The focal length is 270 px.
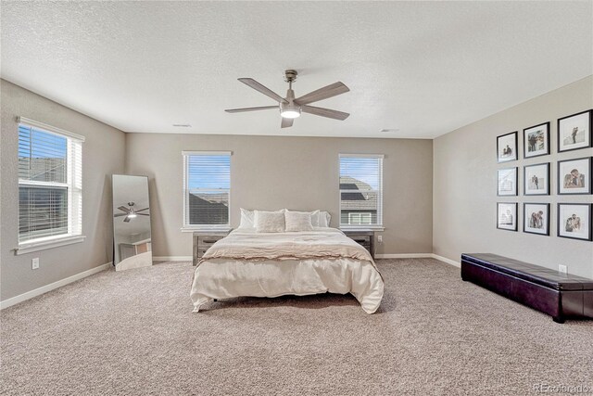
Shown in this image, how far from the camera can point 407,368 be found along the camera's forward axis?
6.31ft

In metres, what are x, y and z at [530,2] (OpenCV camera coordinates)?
(1.53, -1.28, 1.77)

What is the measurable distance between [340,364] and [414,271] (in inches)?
120

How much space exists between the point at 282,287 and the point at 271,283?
0.14 meters

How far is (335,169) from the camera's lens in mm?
5547

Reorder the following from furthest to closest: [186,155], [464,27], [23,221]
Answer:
[186,155] → [23,221] → [464,27]

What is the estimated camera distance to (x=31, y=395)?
1671 millimetres

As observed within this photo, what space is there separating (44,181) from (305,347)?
12.8ft

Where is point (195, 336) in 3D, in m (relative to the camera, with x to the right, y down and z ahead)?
(-0.90, 1.22, 2.39)

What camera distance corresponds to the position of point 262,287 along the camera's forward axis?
3066 mm

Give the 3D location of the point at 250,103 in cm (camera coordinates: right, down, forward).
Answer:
(-61, -126, 359)

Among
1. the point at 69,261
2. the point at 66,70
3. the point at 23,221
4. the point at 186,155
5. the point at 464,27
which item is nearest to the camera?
the point at 464,27

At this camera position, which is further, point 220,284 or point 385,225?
point 385,225

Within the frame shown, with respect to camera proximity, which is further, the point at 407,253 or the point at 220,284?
the point at 407,253

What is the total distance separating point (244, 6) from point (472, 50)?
6.37 ft

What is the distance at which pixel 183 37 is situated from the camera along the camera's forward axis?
215 cm

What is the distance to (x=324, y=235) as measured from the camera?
4.04 m

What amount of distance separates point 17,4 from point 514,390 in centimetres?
410

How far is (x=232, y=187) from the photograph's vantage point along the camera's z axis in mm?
5410

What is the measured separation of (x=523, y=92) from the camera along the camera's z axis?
128 inches

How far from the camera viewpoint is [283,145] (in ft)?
17.9

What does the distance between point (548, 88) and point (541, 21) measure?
5.42 feet
